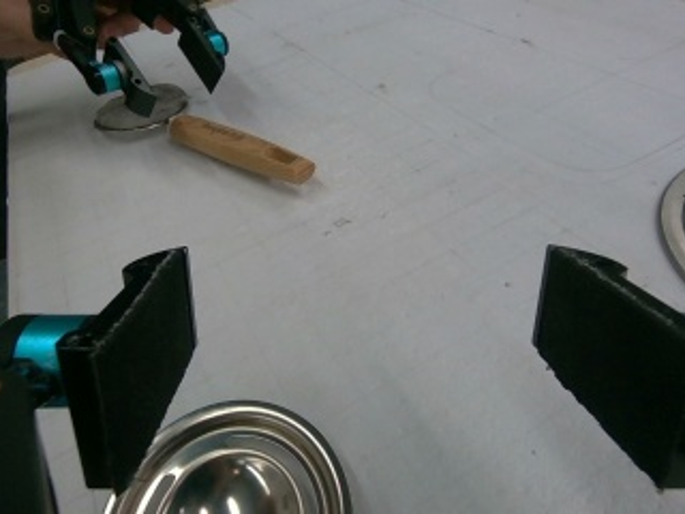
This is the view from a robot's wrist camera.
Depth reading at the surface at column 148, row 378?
Approx. 7.9 cm.

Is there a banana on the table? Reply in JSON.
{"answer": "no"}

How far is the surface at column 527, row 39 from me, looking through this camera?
Approx. 35.9 cm.

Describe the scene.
Two black gripper jaws frame a pale, lightly marked work surface, with a shiny round metal item near the bottom. At the upper left, another black gripper with blue-green parts is near a wooden-handled tool with a round metal end, and a hand is partly visible. Part of another round metal object shows at the right edge.

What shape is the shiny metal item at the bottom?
It is round, with concentric rings.

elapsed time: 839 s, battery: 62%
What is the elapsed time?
839 s

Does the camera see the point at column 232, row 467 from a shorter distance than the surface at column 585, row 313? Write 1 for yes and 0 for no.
0

